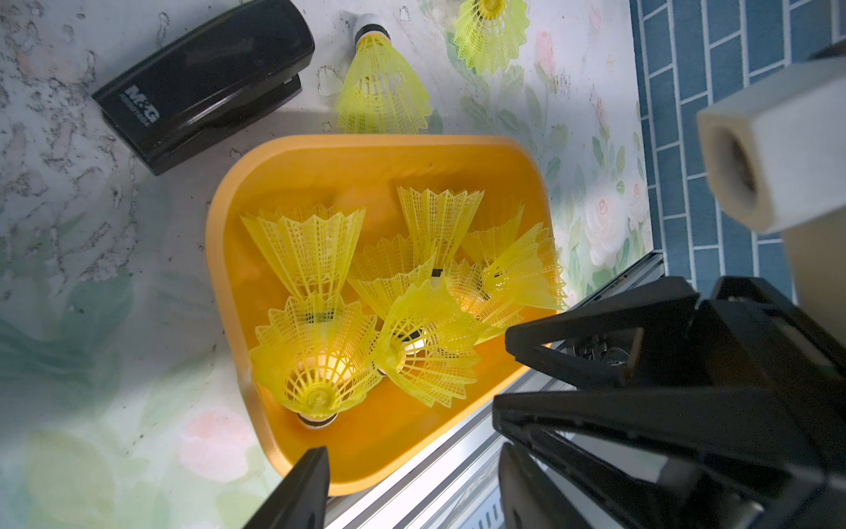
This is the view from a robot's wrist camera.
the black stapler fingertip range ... 173 mm
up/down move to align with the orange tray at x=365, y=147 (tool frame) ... Up 77 mm
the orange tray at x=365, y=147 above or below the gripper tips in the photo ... Above
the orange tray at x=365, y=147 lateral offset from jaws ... Left 25 mm
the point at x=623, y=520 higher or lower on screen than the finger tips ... Lower
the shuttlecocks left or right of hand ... Left
